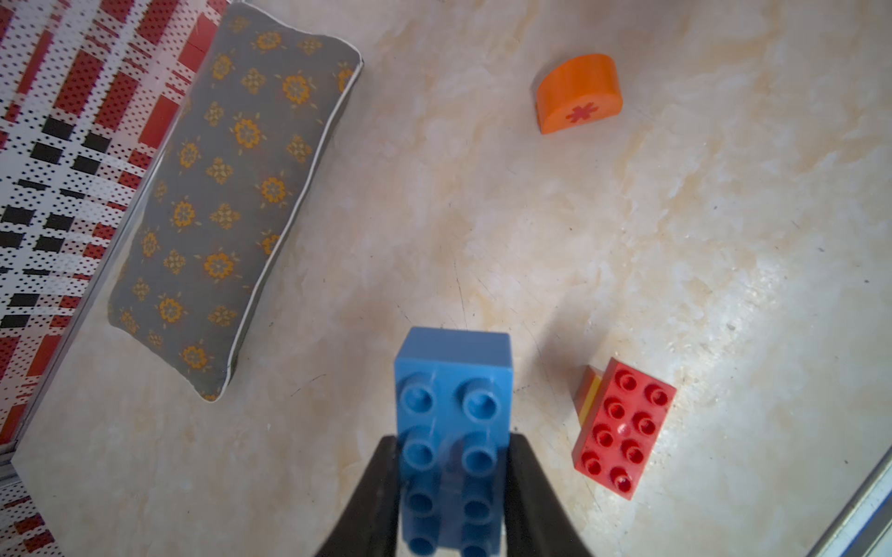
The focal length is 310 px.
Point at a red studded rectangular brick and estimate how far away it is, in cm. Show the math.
Location: (633, 401)
Edges: (598, 481), (644, 374)
Size in pixels = √((644 − 598)² + (481 − 374)²) = 116 px
True size ≈ 6.3 cm
Distance from the camera = focal length × true size ÷ size in pixels = 310 × 6.3 ÷ 116 = 16.8 cm
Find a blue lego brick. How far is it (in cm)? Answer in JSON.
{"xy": [453, 370], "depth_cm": 8.0}
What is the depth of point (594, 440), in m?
0.180
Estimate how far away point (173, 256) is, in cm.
30.0
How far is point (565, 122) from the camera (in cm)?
26.5
